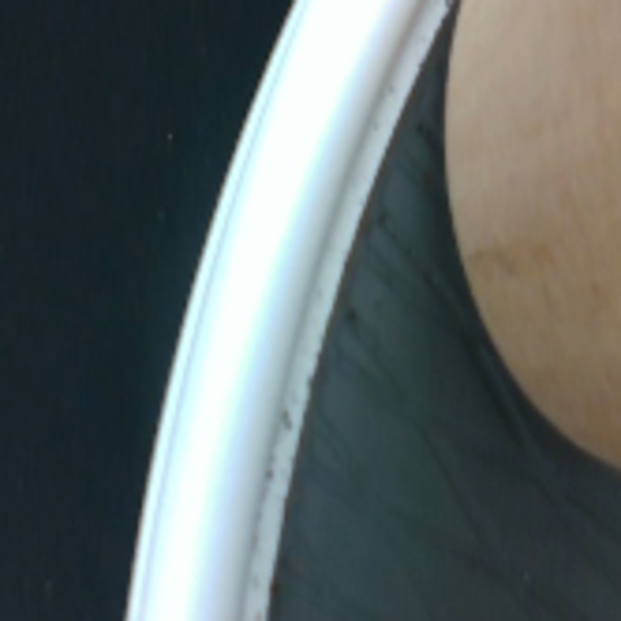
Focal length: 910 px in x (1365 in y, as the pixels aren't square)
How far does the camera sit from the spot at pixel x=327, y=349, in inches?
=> ~4.9 in
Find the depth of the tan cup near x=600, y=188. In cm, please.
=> ~7.6 cm
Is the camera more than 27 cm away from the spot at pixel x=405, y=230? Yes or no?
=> no
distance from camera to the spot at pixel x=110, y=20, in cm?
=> ~30.3 cm
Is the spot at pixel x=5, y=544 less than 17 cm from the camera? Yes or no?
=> no
